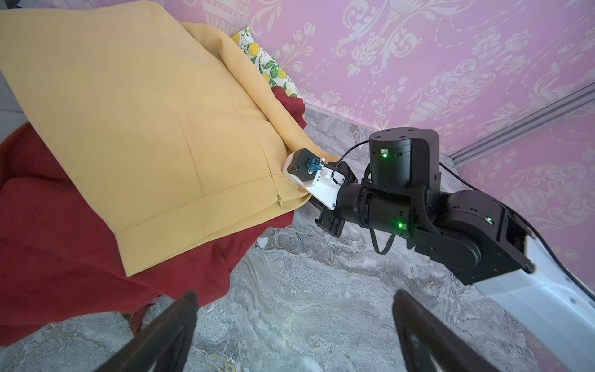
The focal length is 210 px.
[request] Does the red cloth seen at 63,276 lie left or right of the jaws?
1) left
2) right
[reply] 1
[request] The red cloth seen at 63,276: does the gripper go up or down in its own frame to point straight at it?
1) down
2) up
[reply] 1
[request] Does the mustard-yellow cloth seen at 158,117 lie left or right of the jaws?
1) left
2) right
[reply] 1
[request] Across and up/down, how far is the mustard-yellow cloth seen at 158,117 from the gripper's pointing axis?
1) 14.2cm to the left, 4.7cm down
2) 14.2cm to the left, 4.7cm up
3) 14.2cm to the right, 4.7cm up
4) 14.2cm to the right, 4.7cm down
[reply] 2
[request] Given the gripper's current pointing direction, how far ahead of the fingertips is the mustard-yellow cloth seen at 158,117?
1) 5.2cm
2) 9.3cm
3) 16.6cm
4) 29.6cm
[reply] 3
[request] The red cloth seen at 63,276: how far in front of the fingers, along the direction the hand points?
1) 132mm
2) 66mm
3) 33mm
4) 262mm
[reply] 2
